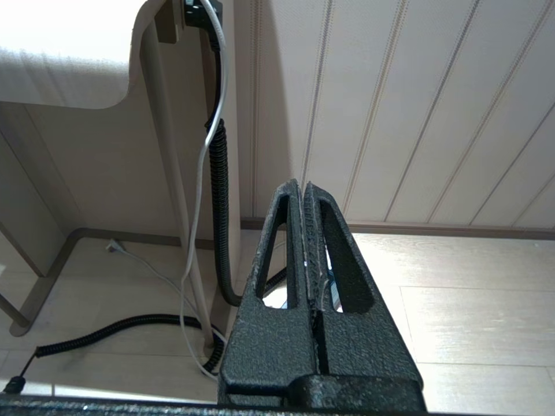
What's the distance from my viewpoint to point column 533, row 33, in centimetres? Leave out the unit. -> 67.9
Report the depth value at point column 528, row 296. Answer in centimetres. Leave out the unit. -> 100.4
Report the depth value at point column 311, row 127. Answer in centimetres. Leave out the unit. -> 83.5
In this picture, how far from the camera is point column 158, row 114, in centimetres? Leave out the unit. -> 38.1
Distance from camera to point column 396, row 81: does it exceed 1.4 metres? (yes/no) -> No
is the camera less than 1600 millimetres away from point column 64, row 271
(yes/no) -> Yes
